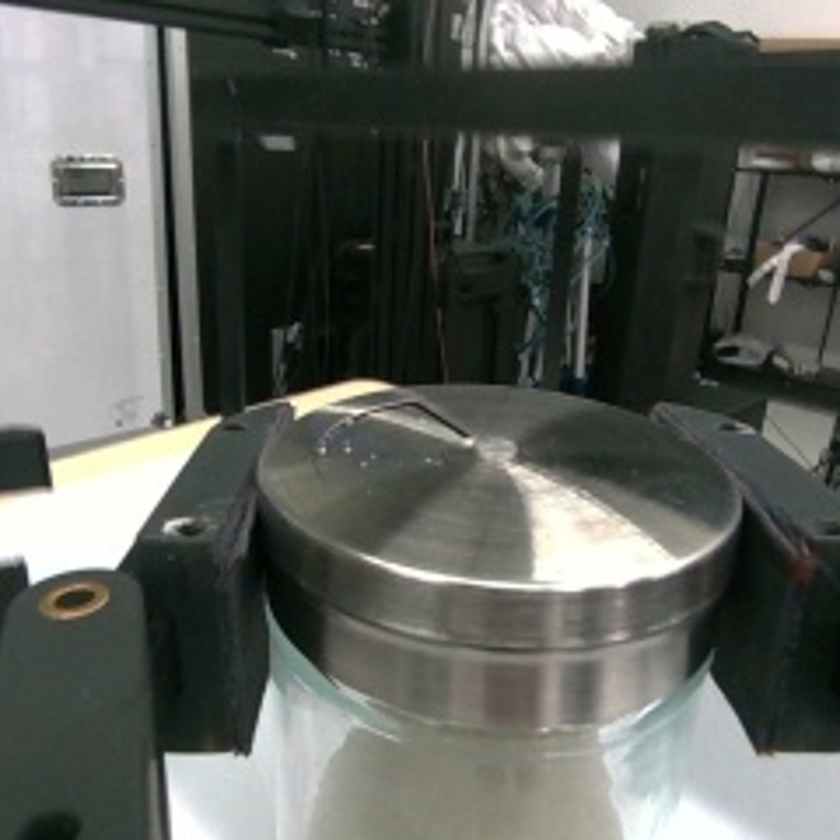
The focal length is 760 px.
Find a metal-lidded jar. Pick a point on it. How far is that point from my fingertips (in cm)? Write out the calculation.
Where the fingertips would meet: at (462, 462), depth ≈ 11.2 cm
Metal-lidded jar: at (498, 526), depth ≈ 7.3 cm
Ahead = object depth − fingertip depth = 7.3 − 11.2 = -3.9 cm
Right of the fingertips ≈ 0.0 cm
Down from the fingertips ≈ 0.4 cm
Total distance = √(ahead² + right² + down²) = √((-3.9)² + 0.0² + 0.4²) = 3.9 cm
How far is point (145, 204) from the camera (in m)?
1.784
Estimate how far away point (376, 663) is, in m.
0.069
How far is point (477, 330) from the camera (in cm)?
205.2
